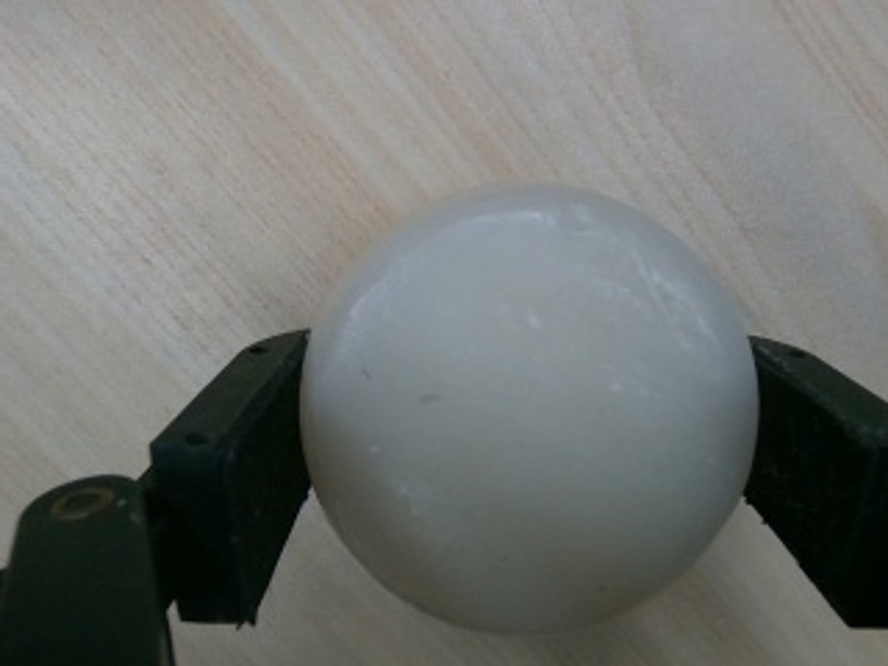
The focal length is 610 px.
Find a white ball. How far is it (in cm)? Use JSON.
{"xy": [528, 373], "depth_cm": 7.4}
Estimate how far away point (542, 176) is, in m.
0.11
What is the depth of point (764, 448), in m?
0.09
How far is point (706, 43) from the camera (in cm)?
11.0
